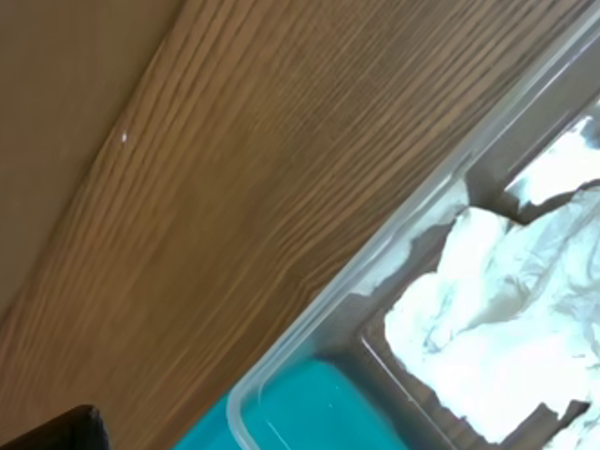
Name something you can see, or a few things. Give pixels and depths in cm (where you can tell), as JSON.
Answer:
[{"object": "crumpled napkin", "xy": [537, 337], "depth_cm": 24.4}, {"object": "clear tub", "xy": [356, 291]}]

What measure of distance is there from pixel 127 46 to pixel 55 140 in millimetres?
76

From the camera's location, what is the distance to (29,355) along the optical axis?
20.34 inches

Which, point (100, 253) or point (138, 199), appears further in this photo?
point (100, 253)

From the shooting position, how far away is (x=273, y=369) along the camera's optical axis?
1.206ft

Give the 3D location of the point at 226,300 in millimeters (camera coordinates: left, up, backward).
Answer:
(45, -48, -382)

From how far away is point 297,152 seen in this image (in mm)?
328

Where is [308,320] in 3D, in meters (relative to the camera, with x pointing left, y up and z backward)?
(-0.006, -0.056, -0.349)

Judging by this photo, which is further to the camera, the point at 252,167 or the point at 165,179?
the point at 165,179

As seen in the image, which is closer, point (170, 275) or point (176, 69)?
point (176, 69)

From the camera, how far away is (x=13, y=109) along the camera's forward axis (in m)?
0.34

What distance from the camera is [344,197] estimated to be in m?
0.32

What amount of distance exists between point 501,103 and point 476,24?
0.04 m

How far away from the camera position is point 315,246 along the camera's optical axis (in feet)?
1.10

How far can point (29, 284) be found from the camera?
49.4cm

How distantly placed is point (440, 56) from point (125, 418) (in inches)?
14.09

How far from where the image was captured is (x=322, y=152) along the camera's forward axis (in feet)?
1.05

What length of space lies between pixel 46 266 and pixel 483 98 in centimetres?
35.9
